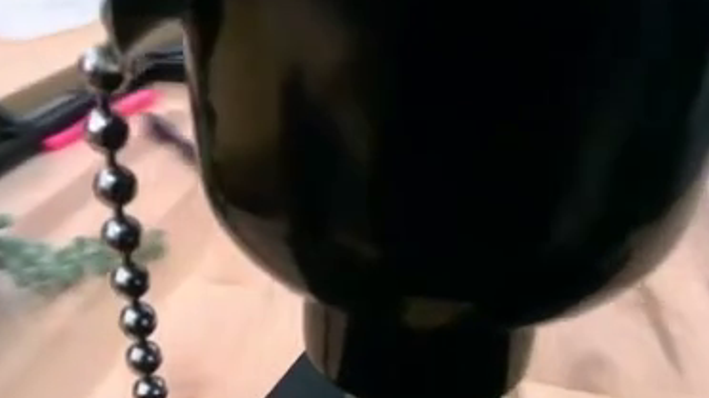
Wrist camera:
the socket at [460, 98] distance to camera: 49 mm
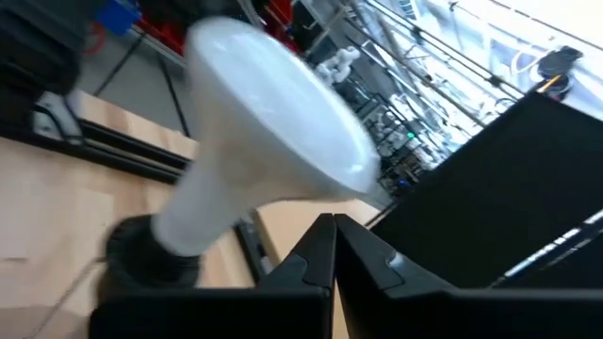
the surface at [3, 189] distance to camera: 326 mm
